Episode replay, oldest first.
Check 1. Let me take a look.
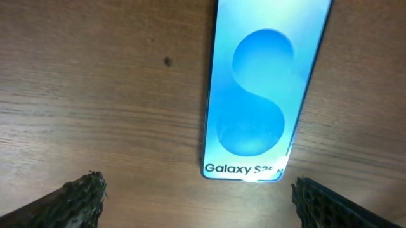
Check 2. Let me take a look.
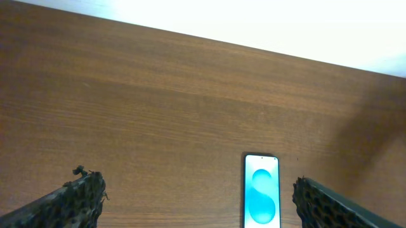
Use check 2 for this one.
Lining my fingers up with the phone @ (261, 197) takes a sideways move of 12 cm to the right.
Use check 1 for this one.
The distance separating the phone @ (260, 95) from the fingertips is 9 cm.
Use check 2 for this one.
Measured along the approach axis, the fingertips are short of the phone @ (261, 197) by 23 cm.
